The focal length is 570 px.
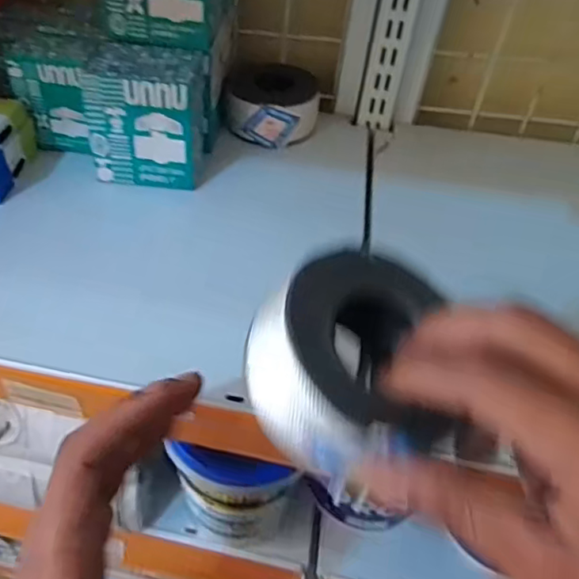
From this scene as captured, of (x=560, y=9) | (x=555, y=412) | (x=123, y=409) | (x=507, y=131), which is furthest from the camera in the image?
(x=507, y=131)

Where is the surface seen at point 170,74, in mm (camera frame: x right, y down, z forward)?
(-88, -158, 395)

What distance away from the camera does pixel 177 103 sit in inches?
15.74

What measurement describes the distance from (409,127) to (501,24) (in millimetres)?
118

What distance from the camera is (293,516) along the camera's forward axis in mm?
530

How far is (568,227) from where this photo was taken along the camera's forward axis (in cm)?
50.5

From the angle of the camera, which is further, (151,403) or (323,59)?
(323,59)

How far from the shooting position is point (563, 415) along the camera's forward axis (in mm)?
181

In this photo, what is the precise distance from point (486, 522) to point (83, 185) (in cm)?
38.1

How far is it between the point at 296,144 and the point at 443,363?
36.1 centimetres

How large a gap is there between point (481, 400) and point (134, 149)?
33.8 cm

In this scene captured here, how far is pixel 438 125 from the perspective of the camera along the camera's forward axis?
1.901ft

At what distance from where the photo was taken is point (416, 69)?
20.41 inches

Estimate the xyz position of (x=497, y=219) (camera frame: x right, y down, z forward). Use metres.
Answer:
(0.171, -0.063, 0.505)

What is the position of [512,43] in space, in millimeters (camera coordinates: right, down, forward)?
(194, -221, 513)

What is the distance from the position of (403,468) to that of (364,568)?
0.35 meters

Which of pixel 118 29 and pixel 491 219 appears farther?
pixel 491 219

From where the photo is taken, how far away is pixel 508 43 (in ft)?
1.68

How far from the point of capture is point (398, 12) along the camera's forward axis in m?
0.47

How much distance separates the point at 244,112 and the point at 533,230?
0.870 feet

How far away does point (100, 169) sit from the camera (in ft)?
1.49

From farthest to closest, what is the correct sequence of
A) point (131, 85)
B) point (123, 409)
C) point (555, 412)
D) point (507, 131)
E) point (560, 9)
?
1. point (507, 131)
2. point (560, 9)
3. point (131, 85)
4. point (123, 409)
5. point (555, 412)

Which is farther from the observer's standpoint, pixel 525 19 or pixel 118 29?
pixel 525 19
